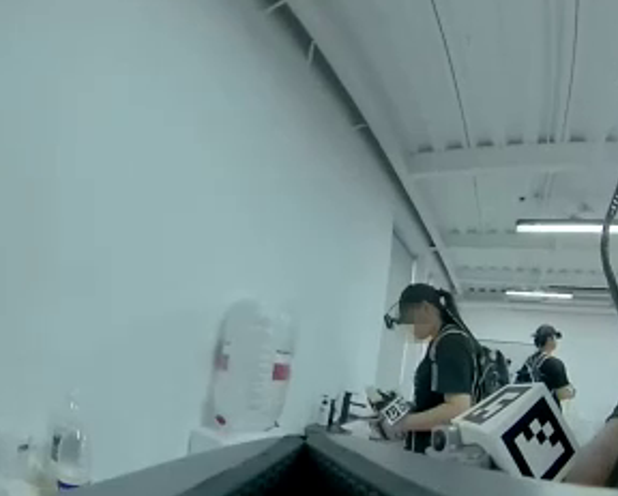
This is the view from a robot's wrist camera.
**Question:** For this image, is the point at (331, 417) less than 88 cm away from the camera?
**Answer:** no

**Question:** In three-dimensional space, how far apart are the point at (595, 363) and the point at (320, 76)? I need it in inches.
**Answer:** roughly 200.8 in

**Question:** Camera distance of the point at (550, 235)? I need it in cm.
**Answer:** roughly 341.5 cm

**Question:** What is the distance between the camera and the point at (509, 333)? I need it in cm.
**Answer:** roughly 429.8 cm

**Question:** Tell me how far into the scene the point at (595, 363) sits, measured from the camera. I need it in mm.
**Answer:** roughly 3586 mm

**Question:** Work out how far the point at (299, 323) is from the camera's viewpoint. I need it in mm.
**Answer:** roughly 1597 mm

